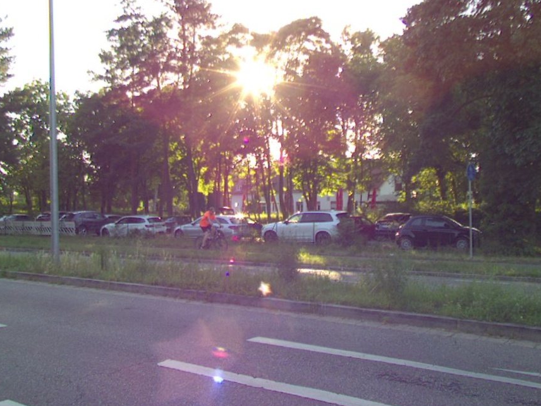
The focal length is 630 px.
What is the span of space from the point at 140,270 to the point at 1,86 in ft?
126

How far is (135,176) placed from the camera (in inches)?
2329

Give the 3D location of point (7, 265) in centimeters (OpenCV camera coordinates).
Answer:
(-603, 139, 1409)

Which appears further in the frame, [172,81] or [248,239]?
[172,81]

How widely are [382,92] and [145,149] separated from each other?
18.8m

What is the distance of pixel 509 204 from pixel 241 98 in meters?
24.1

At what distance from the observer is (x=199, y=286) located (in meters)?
10.4

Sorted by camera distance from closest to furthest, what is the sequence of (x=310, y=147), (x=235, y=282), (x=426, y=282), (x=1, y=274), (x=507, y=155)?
1. (x=426, y=282)
2. (x=235, y=282)
3. (x=1, y=274)
4. (x=507, y=155)
5. (x=310, y=147)

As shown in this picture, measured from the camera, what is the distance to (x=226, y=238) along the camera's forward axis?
32.5m

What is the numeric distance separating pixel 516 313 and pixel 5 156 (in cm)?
3536

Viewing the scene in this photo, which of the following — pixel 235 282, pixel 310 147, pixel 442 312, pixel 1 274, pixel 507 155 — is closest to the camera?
pixel 442 312

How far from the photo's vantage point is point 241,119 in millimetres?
44480

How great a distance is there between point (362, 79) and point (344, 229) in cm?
2205

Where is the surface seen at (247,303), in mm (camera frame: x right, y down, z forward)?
(-359, 1478, 9501)

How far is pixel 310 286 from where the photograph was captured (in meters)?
9.78

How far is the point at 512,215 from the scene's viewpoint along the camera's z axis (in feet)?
82.5

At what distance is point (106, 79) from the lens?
183ft

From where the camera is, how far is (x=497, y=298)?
318 inches

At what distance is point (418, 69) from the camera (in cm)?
2496

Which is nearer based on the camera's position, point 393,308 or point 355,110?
point 393,308

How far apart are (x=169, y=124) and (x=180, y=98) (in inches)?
411

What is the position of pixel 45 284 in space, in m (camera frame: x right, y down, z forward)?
(-4.59, 1.60, 12.56)

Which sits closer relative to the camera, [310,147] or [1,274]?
[1,274]
